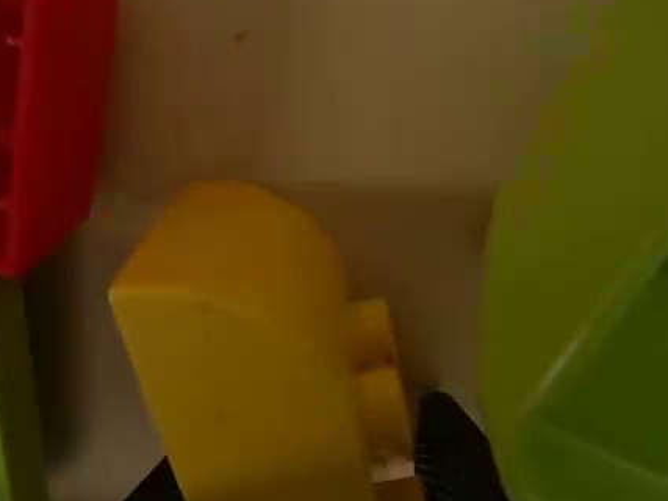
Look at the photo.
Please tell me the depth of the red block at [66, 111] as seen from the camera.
In camera coordinates, the red block at [66, 111] has a depth of 6.7 centimetres.
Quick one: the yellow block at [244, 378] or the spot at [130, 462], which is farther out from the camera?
Comparing the yellow block at [244, 378] and the spot at [130, 462], the more distant object is the spot at [130, 462].
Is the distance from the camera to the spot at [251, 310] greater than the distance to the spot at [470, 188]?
Nope.
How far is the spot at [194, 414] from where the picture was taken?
Seen from the camera, the spot at [194, 414] lies at a depth of 6.6 centimetres.
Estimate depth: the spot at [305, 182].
The distance between the camera and the spot at [305, 182] comes out to 8.3 centimetres.
